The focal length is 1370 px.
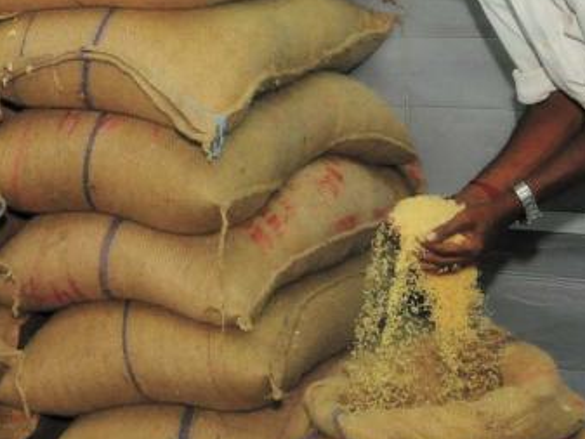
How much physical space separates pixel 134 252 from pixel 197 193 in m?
0.21

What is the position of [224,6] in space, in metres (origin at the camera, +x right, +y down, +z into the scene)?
(-0.14, -0.44, 2.81)

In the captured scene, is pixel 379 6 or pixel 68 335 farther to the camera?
pixel 379 6

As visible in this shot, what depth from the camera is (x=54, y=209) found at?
2904 mm

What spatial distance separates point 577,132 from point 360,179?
61 cm

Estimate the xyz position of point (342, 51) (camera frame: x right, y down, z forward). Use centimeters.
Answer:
(11, -38, 313)

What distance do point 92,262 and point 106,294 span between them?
0.08 m

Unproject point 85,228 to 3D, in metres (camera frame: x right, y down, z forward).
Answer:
(-0.43, 0.02, 2.84)

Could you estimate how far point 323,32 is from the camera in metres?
3.06

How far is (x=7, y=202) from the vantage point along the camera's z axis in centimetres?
293

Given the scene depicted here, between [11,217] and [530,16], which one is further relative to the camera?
[11,217]

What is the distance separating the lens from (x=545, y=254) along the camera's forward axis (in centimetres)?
338

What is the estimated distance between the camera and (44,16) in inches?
114

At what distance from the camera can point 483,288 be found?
11.3 feet

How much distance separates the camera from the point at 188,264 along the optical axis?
107 inches

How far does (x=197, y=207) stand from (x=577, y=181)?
2.36 ft

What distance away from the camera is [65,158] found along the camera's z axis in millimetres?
2812

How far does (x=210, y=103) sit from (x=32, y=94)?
0.46 meters

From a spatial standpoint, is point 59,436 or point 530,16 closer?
point 530,16

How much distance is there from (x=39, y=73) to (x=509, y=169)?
3.25 feet

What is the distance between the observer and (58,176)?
282 centimetres
